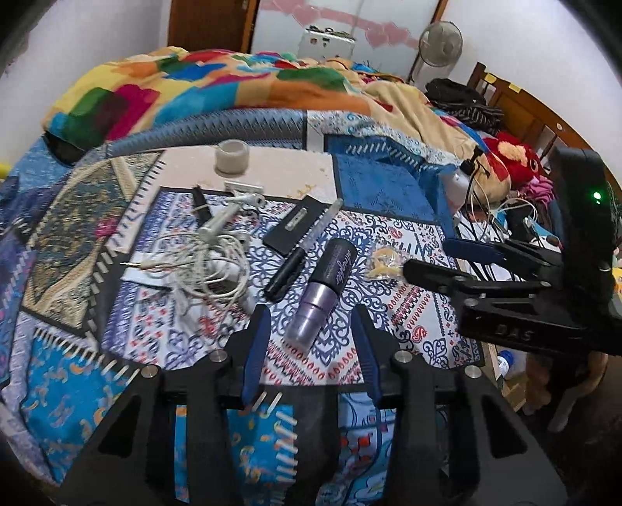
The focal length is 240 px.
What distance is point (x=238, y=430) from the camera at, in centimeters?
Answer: About 11 centimeters.
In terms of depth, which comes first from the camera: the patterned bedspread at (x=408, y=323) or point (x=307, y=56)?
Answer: The patterned bedspread at (x=408, y=323) is the nearer one.
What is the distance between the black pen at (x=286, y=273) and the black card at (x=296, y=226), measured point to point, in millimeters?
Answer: Roughly 49 millimeters in a straight line.
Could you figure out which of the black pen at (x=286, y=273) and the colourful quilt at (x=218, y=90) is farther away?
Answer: The colourful quilt is deeper.
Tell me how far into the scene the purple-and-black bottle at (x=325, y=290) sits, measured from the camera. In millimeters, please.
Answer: Somewhere near 153 millimeters.
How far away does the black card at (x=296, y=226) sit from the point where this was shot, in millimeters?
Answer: 205 millimeters from the camera.
